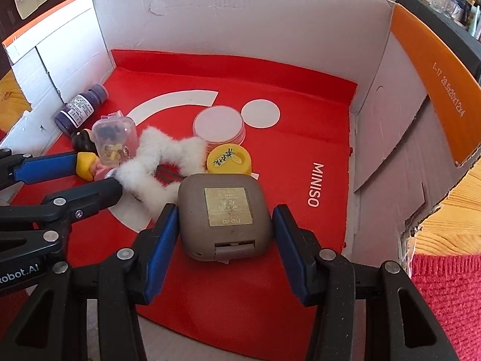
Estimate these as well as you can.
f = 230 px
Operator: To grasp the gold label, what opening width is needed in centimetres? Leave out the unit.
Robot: 2.2
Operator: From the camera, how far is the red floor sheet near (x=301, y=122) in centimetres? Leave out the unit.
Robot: 17.7
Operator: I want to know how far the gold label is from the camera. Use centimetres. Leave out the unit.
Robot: 11.0
